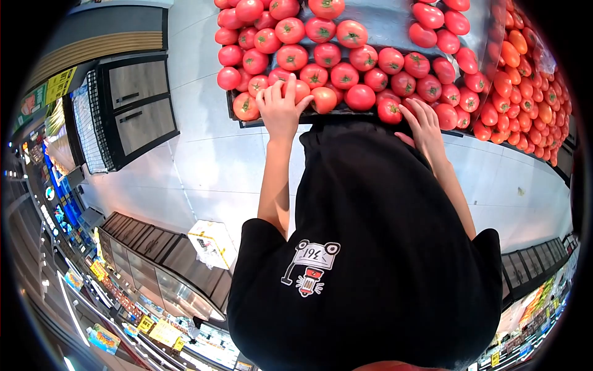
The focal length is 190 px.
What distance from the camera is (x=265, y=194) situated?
0.468m

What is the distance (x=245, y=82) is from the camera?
1.490ft

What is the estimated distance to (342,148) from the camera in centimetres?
38.4

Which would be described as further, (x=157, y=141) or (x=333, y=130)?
(x=157, y=141)

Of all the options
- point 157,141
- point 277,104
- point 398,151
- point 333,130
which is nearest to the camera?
point 398,151

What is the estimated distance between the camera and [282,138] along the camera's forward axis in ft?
1.412

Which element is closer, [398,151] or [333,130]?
[398,151]

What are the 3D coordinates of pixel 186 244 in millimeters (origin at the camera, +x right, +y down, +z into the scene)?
(-1406, 644, 2081)

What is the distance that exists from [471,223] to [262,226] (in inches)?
19.58

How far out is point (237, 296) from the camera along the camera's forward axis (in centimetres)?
24.3

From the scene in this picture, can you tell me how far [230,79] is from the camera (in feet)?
1.362

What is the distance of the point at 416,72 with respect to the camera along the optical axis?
0.308 meters

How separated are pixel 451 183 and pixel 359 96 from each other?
29.9 centimetres

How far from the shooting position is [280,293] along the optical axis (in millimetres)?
216

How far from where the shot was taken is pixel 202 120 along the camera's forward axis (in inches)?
59.35

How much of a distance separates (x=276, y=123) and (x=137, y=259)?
3.186m

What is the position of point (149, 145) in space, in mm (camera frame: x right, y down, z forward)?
(-1307, -432, 1286)

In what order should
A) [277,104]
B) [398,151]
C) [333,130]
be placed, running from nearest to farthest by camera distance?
[398,151] < [277,104] < [333,130]

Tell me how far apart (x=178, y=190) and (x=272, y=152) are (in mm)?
2126

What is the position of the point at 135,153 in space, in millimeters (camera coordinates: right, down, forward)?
(-1342, -335, 1135)

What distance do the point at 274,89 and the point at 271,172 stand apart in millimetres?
200

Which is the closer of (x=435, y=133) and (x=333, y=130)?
(x=435, y=133)

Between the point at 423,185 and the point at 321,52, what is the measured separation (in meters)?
0.346
